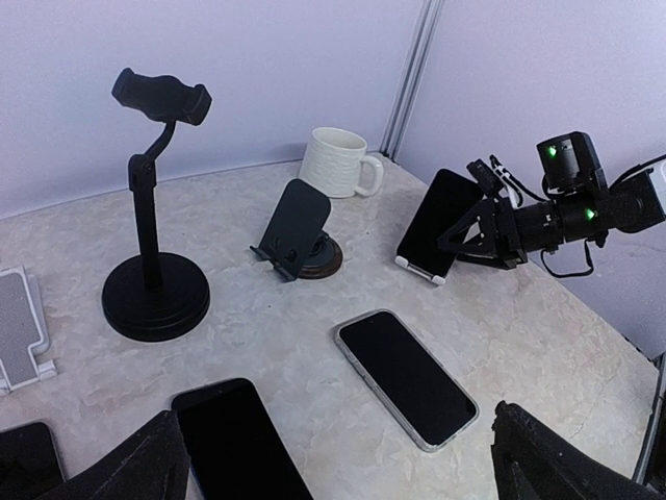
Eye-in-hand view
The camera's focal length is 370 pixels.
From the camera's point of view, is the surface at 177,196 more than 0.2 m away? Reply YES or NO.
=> YES
